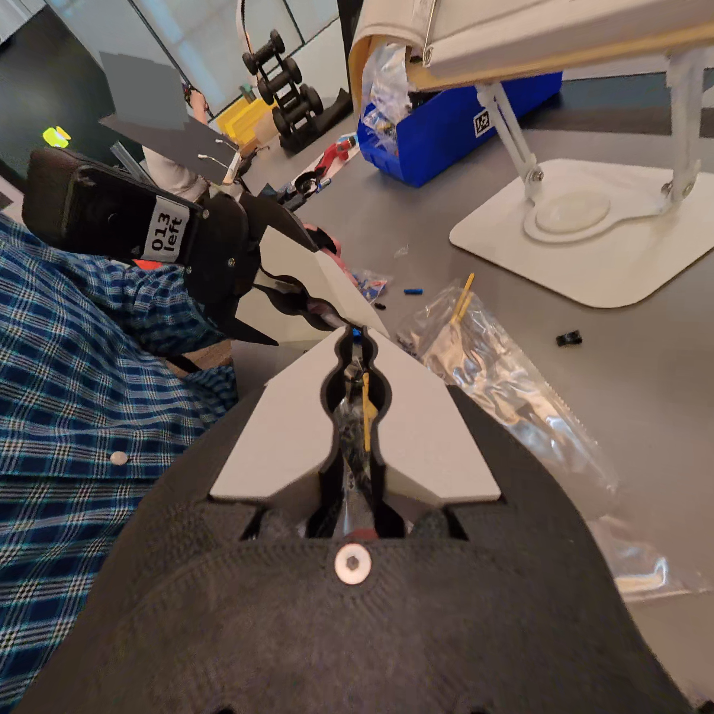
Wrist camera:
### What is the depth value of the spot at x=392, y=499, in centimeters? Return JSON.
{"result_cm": 7.3}

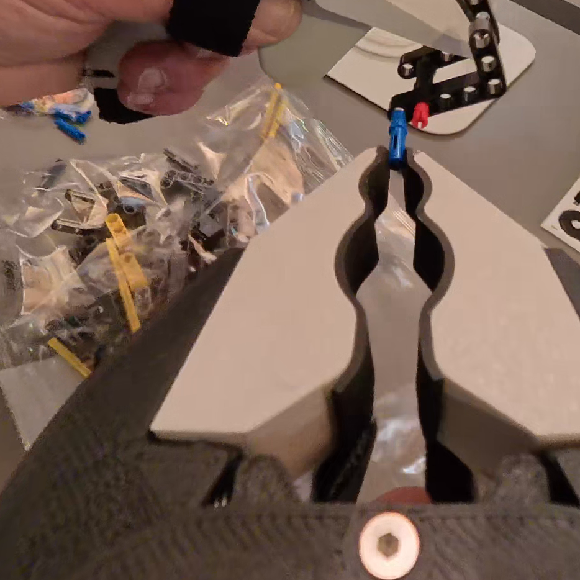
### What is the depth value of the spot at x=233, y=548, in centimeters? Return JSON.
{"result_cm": 5.7}

